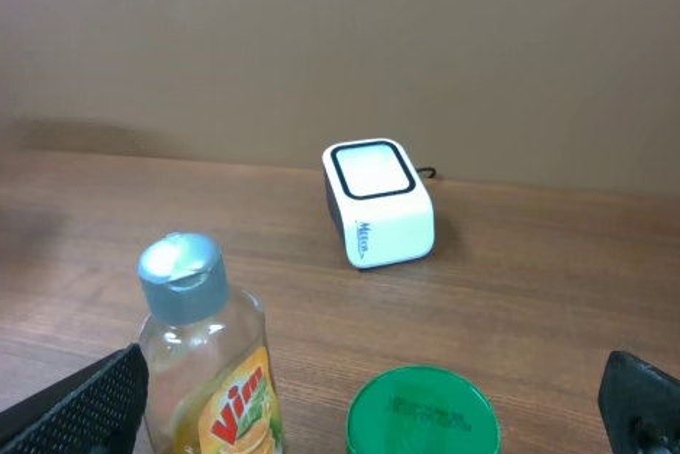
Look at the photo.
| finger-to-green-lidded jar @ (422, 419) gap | 12.5 cm |
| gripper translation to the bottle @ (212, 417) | left by 6.7 cm; down by 8.9 cm; forward by 6.6 cm |
